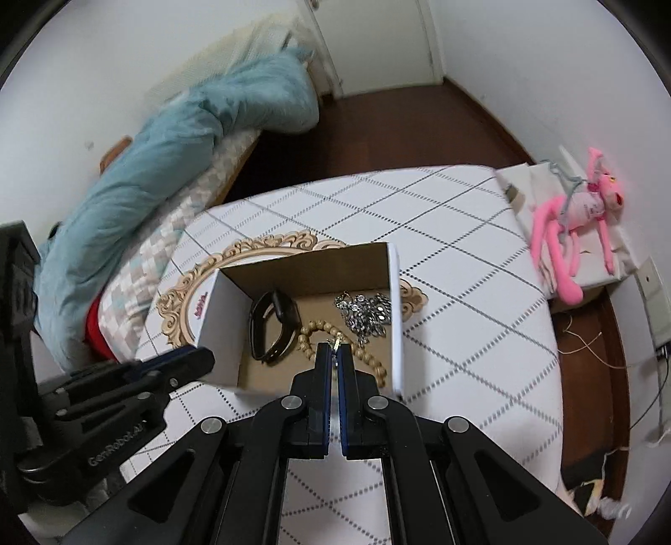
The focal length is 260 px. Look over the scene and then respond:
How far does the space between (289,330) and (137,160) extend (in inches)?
21.22

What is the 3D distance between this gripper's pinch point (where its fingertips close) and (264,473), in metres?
0.083

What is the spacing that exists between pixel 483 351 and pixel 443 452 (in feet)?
0.582

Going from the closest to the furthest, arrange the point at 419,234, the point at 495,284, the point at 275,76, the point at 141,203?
1. the point at 495,284
2. the point at 419,234
3. the point at 141,203
4. the point at 275,76

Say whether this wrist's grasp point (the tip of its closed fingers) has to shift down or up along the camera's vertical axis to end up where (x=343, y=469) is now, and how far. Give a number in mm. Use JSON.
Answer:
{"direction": "down", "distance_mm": 127}

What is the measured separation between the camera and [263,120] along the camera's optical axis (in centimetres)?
76.6

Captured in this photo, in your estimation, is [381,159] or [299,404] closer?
[299,404]

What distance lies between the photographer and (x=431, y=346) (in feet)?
0.731

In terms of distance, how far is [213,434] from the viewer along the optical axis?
0.198 ft

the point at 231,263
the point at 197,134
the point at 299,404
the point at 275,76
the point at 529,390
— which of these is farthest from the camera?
the point at 275,76

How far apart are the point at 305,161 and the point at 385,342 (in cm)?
129.9

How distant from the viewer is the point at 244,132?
29.22 inches

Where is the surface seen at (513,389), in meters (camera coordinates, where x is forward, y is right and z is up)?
(0.175, 0.160, -0.093)

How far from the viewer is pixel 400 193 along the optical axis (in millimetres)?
334

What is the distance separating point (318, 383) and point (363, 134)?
4.949 feet

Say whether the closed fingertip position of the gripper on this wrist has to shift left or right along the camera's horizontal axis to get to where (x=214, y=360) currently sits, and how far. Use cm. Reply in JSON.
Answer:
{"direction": "left", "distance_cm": 8.3}

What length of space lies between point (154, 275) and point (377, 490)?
51.3 centimetres

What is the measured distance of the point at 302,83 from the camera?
103.7 cm

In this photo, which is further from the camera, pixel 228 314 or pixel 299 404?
pixel 228 314

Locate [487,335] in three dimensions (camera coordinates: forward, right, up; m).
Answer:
(0.209, 0.144, -0.047)

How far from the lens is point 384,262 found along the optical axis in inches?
9.02

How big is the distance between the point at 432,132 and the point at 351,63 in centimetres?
107.2

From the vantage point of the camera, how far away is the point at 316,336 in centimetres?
26.0

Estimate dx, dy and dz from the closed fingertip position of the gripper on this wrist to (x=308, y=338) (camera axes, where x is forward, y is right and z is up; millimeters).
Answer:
(132, -28, -18)

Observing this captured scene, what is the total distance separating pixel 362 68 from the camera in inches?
60.11

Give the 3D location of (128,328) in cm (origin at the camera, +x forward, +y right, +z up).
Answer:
(36.6, -38.2, -8.2)

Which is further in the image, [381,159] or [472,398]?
[381,159]
